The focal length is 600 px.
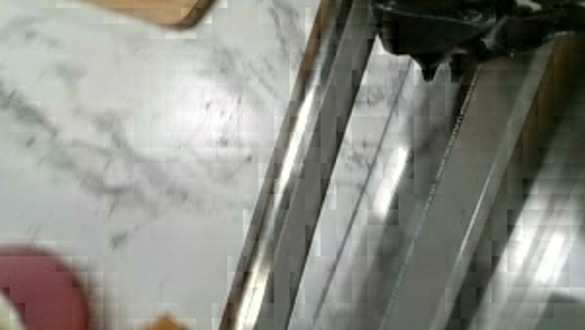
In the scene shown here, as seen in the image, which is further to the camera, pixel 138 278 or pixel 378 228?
pixel 138 278

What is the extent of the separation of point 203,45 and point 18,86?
0.118 m

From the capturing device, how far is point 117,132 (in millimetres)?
388

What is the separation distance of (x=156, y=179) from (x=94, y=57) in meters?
0.085

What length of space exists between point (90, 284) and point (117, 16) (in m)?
0.171

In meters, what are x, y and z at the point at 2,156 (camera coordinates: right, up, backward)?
(-0.182, 0.005, -0.395)

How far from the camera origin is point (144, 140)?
0.387 m

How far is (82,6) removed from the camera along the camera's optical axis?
383 millimetres

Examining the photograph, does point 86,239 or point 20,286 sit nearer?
point 20,286

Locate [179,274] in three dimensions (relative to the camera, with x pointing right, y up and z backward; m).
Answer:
(-0.072, -0.071, -0.391)

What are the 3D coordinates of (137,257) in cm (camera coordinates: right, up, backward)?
(-9.9, -5.9, -39.3)

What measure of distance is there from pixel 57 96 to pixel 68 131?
23mm

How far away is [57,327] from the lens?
0.358 m

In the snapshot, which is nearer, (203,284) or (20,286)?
(20,286)

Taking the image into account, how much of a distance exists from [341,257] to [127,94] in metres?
0.168

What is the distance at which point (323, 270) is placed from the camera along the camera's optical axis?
0.348 metres

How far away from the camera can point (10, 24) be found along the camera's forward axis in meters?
0.388

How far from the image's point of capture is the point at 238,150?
382 millimetres

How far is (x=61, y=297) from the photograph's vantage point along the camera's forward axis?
371mm

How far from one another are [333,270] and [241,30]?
0.520 ft

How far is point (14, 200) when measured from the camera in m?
0.397
